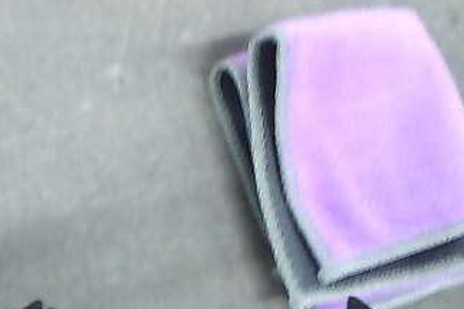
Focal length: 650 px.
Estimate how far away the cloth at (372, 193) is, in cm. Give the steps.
True size ≈ 14.2 cm
Endpoints: (302, 17), (414, 299)
Size in the image = √((414 - 302)² + (299 - 17)²) = 303 px
Depth = focal length × true size / size in the image = 650 × 14.2 / 303 = 30.5 cm
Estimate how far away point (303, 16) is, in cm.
34.8
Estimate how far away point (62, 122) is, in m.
0.296
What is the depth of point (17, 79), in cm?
29.8
